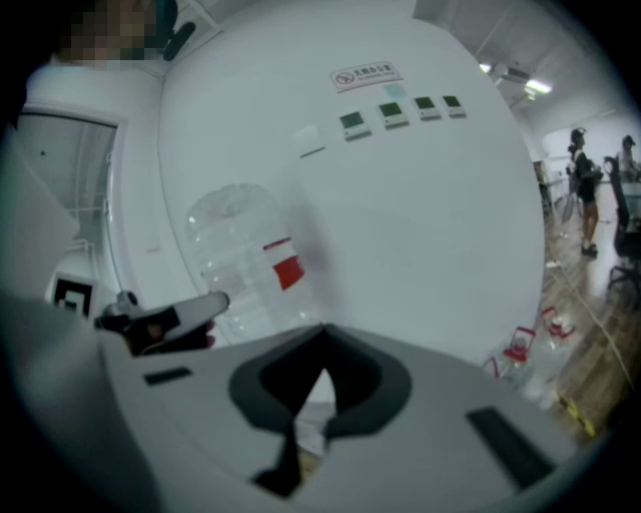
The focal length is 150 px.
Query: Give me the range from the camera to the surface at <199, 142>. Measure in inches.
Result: 19.4
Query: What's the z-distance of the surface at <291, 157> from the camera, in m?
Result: 0.448
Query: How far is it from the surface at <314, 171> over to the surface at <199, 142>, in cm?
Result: 60.9
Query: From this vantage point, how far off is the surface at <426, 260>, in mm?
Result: 426
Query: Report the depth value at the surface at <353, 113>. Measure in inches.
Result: 15.1
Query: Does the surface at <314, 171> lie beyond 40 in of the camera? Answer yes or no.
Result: No
